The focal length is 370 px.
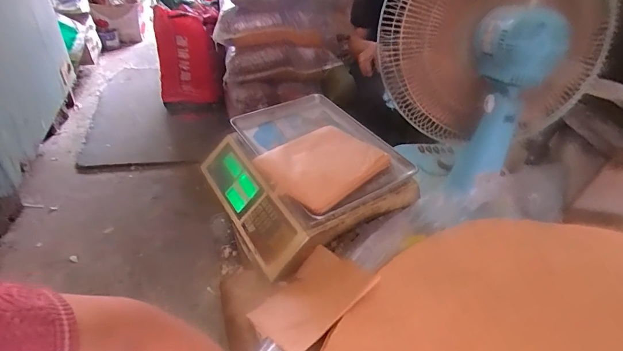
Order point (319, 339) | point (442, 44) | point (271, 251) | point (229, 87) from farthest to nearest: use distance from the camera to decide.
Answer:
1. point (229, 87)
2. point (442, 44)
3. point (271, 251)
4. point (319, 339)

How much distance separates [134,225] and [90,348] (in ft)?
3.69

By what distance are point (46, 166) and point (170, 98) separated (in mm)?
649

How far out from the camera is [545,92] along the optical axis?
0.71 m

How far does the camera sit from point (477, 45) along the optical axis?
63.7 centimetres

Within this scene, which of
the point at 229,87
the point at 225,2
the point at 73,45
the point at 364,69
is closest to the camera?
the point at 364,69

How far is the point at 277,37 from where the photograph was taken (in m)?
1.46

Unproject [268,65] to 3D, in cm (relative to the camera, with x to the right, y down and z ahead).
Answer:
(-18.0, -45.8, 154.1)

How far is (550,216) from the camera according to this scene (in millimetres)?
710

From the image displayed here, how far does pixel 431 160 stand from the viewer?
846mm

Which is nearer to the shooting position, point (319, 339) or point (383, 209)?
point (319, 339)

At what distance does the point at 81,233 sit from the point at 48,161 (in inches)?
16.66

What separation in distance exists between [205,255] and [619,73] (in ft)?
5.65

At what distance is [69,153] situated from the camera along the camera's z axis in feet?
4.95

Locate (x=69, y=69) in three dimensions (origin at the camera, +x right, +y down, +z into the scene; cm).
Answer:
(-96.3, -41.9, 147.4)

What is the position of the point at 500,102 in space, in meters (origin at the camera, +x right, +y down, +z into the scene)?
(0.315, -0.121, 0.618)

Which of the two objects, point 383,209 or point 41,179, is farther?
point 41,179

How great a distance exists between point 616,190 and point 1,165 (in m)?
1.39

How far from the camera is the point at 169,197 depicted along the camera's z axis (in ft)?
4.85

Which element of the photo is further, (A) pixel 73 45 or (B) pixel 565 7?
(A) pixel 73 45

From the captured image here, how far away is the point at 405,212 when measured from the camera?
647mm

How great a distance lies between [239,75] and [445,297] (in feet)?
4.29

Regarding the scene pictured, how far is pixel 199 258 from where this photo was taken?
4.100 ft
